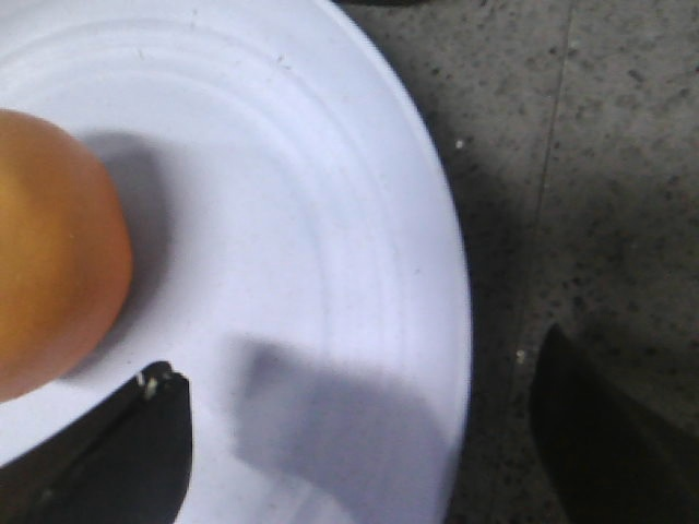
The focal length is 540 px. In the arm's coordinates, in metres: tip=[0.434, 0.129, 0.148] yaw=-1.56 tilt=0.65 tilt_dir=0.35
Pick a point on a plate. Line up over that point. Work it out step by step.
Plate: at (263, 144)
Where the gripper would land: (373, 395)
Offset right in the image ≈ -0.031 m
Offset up in the image ≈ 0.071 m
Image right, in the arm's axes = (cos(yaw), sin(yaw)) = (cos(-1.56), sin(-1.56)) = (0.011, -1.000)
Image up, in the arm's axes = (-sin(yaw), cos(yaw)) = (1.000, 0.011)
Move = offset right * image right + offset up * image up = -0.031 * (0.011, -1.000) + 0.071 * (1.000, 0.011) = (0.071, 0.032) m
New position = tip + move = (0.434, 0.129) + (0.071, 0.032) = (0.505, 0.161) m
Length of the move = sqrt(0.071^2 + 0.032^2) = 0.078 m
Already lined up (within 0.02 m)? 0.078 >= 0.02, so no
